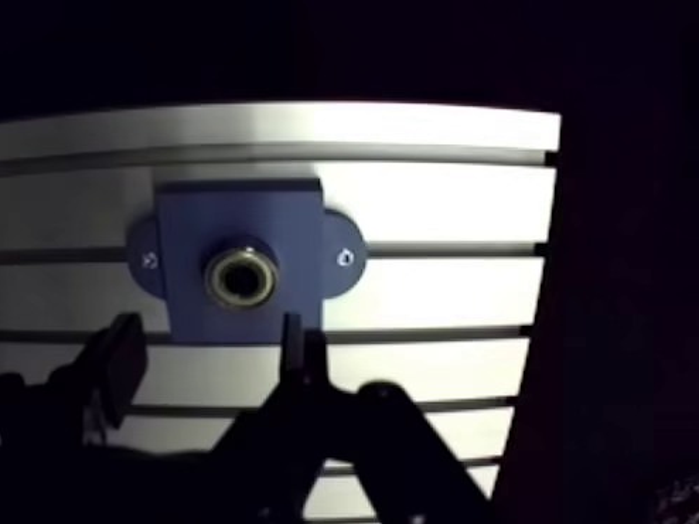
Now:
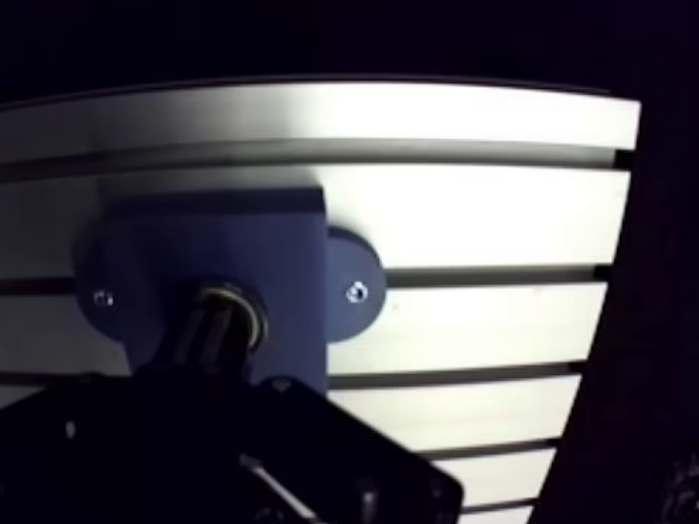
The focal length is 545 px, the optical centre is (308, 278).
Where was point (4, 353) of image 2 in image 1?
[55, 314]
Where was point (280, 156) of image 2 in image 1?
[290, 154]
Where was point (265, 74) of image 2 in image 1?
[279, 94]
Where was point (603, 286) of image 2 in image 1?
[541, 260]
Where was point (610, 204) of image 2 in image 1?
[541, 194]
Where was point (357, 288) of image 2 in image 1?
[345, 253]
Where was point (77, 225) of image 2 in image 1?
[131, 205]
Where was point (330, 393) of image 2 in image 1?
[327, 346]
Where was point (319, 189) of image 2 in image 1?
[317, 179]
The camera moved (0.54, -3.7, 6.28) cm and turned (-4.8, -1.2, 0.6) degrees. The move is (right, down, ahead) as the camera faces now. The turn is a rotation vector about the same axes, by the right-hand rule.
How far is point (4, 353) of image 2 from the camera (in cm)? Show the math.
Match in image 1: (55, 314)
Lens distortion: too large to triangulate
Depth by eye: about 22.2 cm
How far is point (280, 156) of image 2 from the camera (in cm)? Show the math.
Match in image 1: (290, 154)
Lens distortion: small
With the camera's turn undone = (290, 154) rotated by (4.8, 1.2, -0.6) degrees = (300, 105)
Parallax in y = 105 - 156 = -51 px
Pixels from centre = 105 - 278 = -173 px
Depth = (focal length * move down - pixels from centre * move ahead) / parallax = (545 * (-3.7) - (-173) * 6.28) / (-51) = (-2016.5 - (-1086.44)) / (-51) = -930.06 / (-51) = 18.2 cm
